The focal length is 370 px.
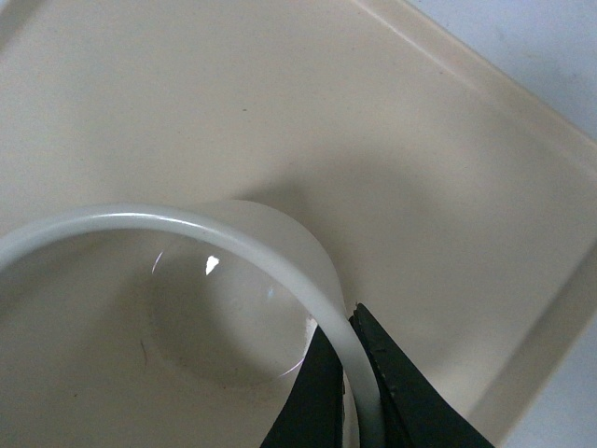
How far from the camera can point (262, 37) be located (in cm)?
18.2

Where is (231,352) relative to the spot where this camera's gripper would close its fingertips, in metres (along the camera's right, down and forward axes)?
(-0.037, 0.031, 0.059)

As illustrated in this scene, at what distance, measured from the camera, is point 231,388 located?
0.16 m

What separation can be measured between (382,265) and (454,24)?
0.406ft

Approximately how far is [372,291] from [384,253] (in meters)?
0.02

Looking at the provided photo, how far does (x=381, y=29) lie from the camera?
181 mm

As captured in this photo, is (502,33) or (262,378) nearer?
(262,378)

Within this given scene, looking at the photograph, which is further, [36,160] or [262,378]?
[36,160]

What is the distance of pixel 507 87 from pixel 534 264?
8.3cm

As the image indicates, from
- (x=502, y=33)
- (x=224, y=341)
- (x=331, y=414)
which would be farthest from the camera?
(x=502, y=33)

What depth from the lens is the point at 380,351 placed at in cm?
7.8

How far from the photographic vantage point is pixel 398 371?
0.238ft

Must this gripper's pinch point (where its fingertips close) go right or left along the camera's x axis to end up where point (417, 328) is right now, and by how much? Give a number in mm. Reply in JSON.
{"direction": "right", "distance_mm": 47}

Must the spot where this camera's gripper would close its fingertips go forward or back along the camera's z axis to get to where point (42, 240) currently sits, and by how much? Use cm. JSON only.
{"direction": "back", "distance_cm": 2.7}

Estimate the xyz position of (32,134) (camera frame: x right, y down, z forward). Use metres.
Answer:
(-0.133, -0.047, 0.183)

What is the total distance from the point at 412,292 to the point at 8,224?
199 mm

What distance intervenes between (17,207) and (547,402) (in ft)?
0.88

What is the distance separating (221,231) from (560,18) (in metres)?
0.21

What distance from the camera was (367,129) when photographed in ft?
0.58

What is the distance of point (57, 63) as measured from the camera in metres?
0.18

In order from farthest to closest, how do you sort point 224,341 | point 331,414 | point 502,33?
point 502,33
point 224,341
point 331,414

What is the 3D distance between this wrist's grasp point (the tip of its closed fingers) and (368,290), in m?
0.08

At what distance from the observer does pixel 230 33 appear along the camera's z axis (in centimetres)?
18.3

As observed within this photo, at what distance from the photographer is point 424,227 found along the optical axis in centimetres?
17.5

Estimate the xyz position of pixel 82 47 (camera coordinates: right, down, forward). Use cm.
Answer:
(-10.9, -9.1, 18.5)

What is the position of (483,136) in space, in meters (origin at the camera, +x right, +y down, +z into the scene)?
(0.088, -0.044, 0.176)
